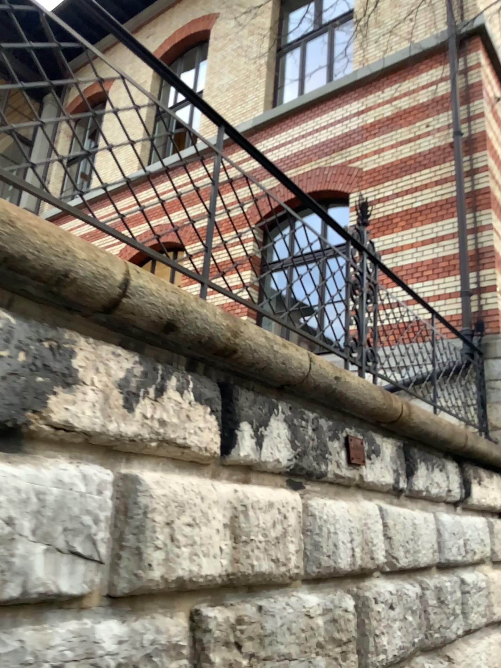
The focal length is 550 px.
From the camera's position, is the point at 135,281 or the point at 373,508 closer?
the point at 135,281

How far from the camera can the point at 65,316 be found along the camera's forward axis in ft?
5.82

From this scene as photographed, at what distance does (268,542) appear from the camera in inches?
88.1

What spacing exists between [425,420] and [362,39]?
8.69 ft

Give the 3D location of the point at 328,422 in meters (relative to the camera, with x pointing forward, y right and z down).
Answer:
(2.92, 0.42, 0.51)

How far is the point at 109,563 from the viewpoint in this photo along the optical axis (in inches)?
64.3

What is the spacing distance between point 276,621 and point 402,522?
4.71ft

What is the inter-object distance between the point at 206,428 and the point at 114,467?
42cm

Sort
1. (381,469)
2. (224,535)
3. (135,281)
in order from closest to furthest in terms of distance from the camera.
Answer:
(135,281)
(224,535)
(381,469)

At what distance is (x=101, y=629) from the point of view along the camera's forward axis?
157 centimetres

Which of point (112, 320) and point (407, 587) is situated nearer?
point (112, 320)

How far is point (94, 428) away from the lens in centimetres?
169

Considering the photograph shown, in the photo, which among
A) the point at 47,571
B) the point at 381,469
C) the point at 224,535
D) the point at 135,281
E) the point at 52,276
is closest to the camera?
the point at 47,571

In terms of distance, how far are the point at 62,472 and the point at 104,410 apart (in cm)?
24

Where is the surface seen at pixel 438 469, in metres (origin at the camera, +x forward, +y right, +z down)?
(4.06, 1.40, 1.06)

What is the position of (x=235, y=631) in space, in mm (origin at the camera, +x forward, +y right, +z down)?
(1965, -52, 1089)

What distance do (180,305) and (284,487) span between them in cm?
104

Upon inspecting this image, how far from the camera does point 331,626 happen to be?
247 cm

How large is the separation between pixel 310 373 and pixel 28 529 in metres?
1.49

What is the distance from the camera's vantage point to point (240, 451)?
7.47 feet

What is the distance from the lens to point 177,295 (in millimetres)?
1964

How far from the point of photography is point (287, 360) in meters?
2.45
